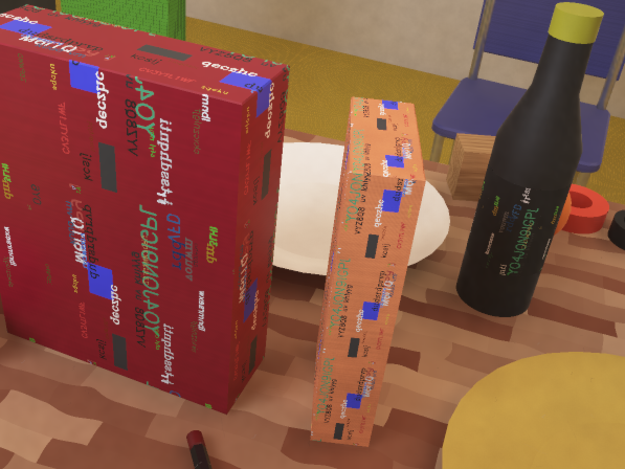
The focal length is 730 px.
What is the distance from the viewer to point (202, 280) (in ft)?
1.355

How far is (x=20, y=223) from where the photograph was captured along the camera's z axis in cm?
44.4

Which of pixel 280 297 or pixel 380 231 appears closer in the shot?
pixel 380 231

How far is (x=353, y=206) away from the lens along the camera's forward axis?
0.360m

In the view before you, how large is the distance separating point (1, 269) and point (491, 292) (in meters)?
0.353

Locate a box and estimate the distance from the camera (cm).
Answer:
[129,195], 40.1 cm

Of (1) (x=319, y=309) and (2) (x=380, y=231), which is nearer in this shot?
(2) (x=380, y=231)

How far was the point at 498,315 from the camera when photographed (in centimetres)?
57.7

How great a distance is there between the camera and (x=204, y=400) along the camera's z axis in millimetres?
465

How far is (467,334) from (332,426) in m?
0.157

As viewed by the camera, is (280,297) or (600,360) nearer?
(600,360)

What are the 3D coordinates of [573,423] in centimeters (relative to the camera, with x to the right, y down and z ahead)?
(17.1, 12.4, 48.4)

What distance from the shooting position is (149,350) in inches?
18.11

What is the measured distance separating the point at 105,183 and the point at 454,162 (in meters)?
0.415

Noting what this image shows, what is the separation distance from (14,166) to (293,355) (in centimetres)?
22.3

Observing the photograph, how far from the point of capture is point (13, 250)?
18.09 inches

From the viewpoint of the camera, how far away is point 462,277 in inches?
23.14

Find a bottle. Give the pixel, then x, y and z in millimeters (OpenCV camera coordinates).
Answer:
(530,173), at (149, -42, 509)

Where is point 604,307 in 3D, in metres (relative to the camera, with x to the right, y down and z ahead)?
(0.237, 0.059, 0.602)
